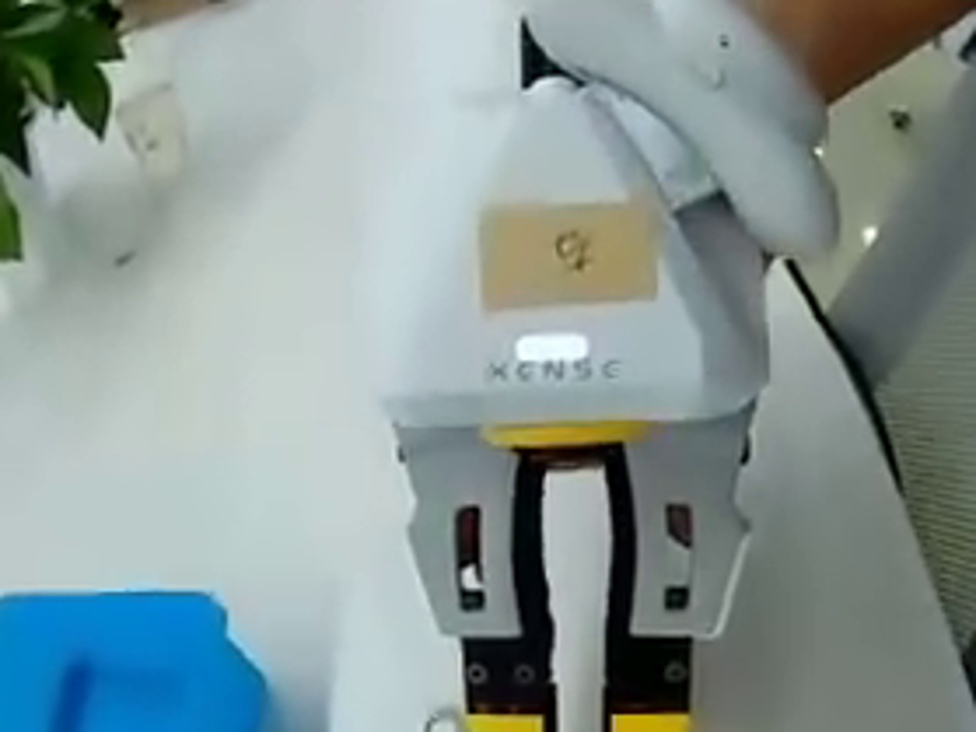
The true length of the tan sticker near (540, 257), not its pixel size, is 1 inch.
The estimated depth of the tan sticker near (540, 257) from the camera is 4 inches.
